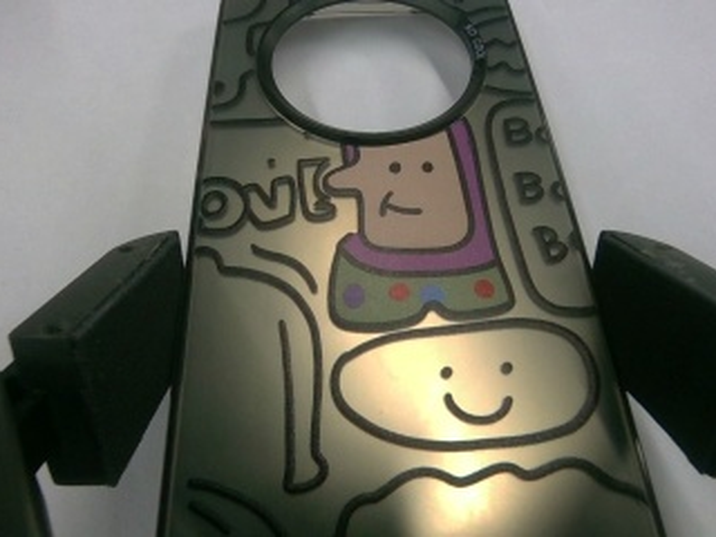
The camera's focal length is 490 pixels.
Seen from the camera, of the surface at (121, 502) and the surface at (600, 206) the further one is the surface at (600, 206).
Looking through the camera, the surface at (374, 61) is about 134 millimeters away.
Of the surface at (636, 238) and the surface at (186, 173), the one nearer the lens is the surface at (636, 238).
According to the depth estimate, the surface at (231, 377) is 75 millimeters from the camera.
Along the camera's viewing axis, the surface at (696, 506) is 85 millimeters out.
